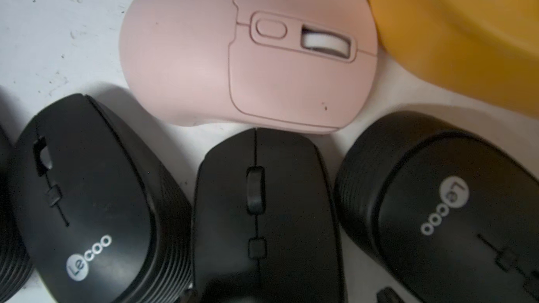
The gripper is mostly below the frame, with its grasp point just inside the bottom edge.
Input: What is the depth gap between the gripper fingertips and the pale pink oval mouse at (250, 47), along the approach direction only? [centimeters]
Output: 3.1 cm
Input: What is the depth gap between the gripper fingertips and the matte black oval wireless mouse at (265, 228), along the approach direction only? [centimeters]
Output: 1.1 cm
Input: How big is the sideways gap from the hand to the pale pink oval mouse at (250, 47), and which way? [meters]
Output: 0.014 m to the left
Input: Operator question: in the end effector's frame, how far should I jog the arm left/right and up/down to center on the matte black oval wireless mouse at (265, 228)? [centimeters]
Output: 0.9 cm to the left / 2.2 cm up
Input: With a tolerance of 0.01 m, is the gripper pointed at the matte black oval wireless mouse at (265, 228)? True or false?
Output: False
